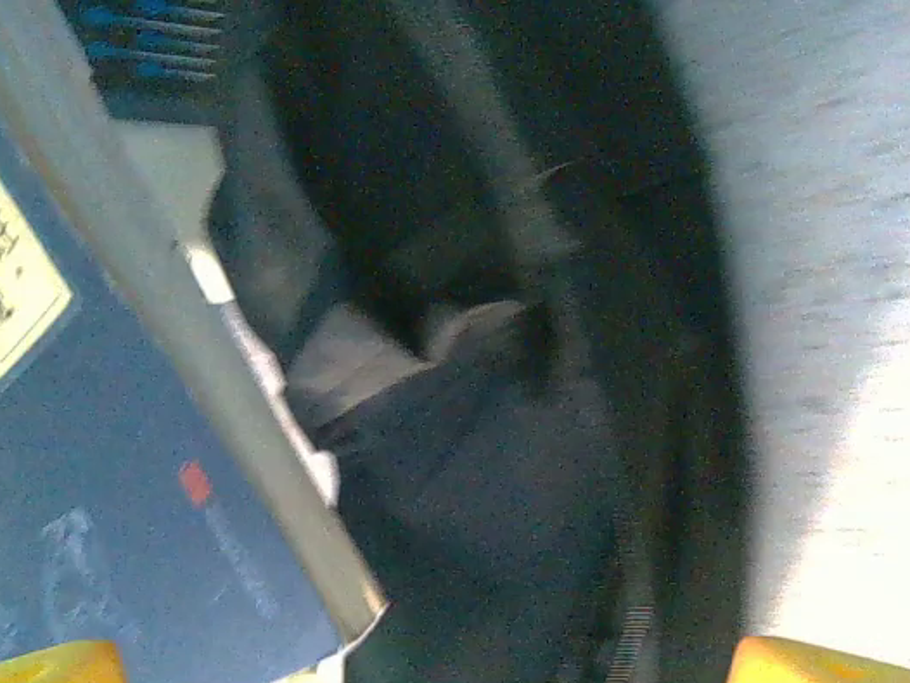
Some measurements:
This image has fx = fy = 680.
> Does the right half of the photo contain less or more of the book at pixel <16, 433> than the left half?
less
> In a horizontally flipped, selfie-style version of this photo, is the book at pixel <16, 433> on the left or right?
right
